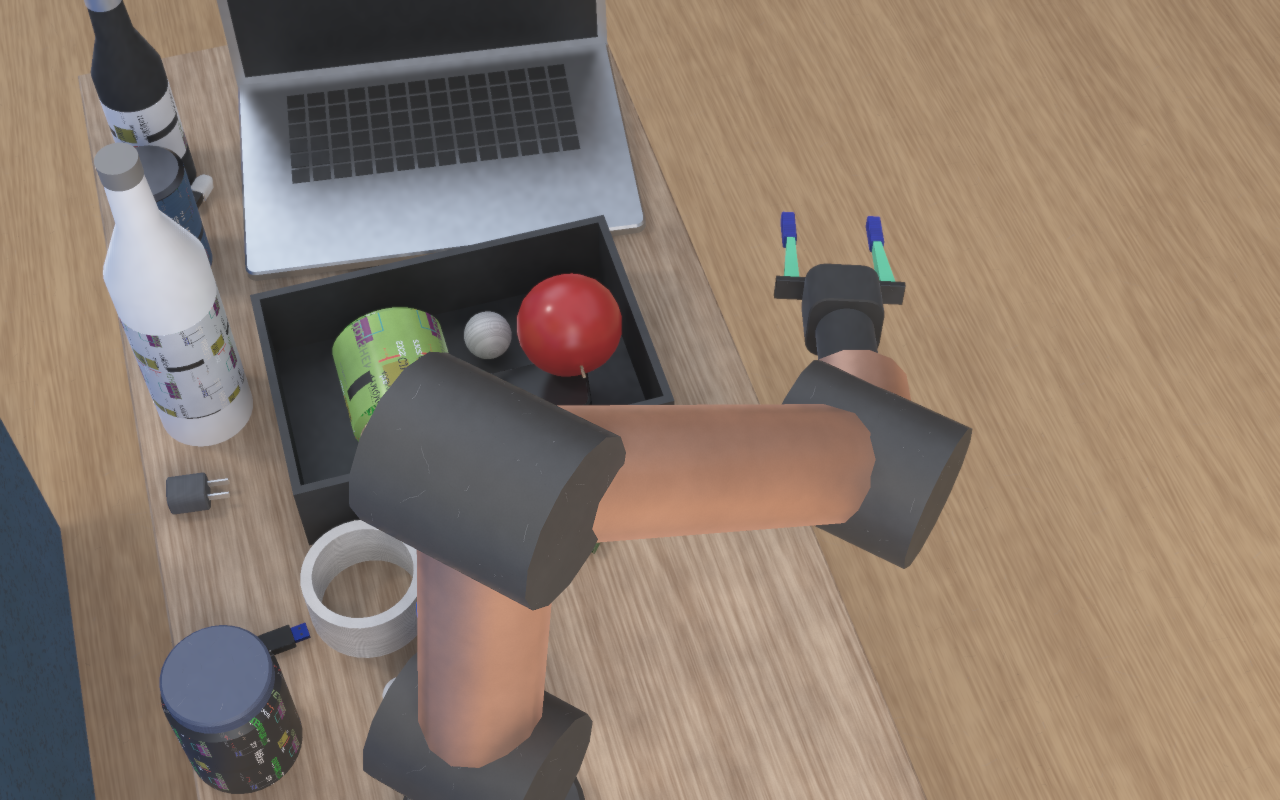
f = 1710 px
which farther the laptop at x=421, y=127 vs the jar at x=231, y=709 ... the laptop
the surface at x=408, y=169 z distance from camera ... 156 cm
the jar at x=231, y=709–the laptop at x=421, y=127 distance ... 64 cm
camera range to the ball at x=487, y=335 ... 142 cm
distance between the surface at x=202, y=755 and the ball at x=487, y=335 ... 42 cm
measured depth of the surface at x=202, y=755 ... 117 cm
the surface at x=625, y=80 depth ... 270 cm
